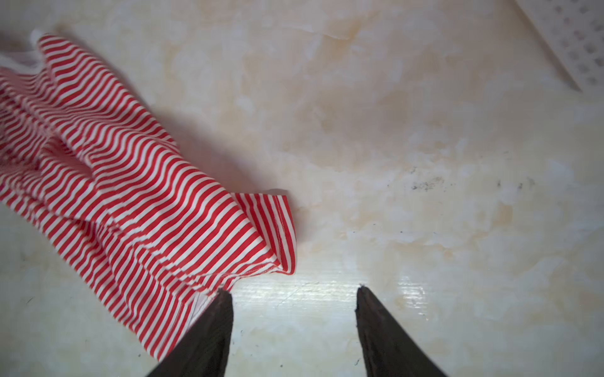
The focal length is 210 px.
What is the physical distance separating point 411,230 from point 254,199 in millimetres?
155

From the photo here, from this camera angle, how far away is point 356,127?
0.205 m

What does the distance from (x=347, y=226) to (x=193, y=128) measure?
0.200 m

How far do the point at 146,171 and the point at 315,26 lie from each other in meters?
0.225

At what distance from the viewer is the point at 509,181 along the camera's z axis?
0.587 feet

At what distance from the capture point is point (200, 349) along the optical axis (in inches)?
2.56

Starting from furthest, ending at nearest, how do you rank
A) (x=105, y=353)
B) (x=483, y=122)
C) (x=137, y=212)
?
(x=105, y=353)
(x=137, y=212)
(x=483, y=122)

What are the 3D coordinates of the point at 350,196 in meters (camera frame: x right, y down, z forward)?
(0.055, 0.015, 0.209)

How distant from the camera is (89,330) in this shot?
11.55 inches

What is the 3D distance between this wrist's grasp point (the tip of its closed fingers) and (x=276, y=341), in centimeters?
18.0

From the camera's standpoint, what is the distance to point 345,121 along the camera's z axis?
0.208 meters

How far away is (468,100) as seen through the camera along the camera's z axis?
0.603 ft

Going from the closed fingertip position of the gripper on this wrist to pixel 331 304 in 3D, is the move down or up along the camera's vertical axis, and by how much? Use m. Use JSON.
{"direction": "down", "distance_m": 0.069}

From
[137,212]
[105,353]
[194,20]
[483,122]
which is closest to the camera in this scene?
[483,122]

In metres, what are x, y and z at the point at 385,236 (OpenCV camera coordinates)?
(0.087, 0.051, 0.202)

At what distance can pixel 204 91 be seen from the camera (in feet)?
0.793

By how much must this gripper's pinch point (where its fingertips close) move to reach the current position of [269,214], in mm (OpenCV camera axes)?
(-25, -17, 125)

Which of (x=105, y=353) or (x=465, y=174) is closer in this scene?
(x=465, y=174)

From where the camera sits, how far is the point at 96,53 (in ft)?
0.905

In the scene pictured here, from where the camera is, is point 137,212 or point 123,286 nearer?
point 137,212

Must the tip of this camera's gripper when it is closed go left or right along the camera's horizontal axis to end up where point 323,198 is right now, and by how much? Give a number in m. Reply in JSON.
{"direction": "right", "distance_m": 0.030}

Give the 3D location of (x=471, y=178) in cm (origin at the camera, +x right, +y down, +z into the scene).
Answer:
(15.5, -0.1, 18.5)

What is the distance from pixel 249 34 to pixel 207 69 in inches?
2.34

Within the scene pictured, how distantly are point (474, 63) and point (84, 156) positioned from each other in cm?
41.2

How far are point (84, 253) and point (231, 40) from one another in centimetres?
31.0

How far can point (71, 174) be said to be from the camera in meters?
0.252
